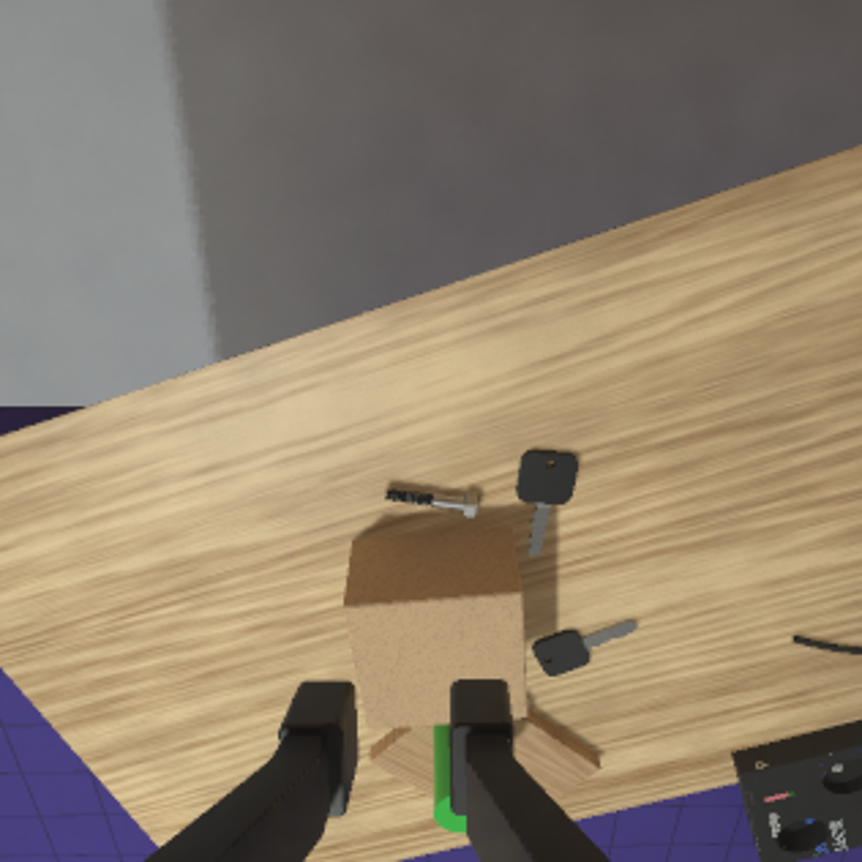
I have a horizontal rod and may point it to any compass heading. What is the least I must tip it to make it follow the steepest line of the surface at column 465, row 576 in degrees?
90
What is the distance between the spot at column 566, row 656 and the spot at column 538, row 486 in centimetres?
9.9
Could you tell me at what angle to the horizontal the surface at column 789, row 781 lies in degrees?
0
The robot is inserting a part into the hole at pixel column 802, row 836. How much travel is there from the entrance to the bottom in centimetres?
1.4
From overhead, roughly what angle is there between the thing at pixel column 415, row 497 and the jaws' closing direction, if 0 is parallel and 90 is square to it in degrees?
11
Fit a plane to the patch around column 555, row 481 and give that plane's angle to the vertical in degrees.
89
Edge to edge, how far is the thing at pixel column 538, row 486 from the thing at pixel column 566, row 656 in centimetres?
4.9
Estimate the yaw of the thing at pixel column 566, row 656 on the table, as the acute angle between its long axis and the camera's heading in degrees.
63
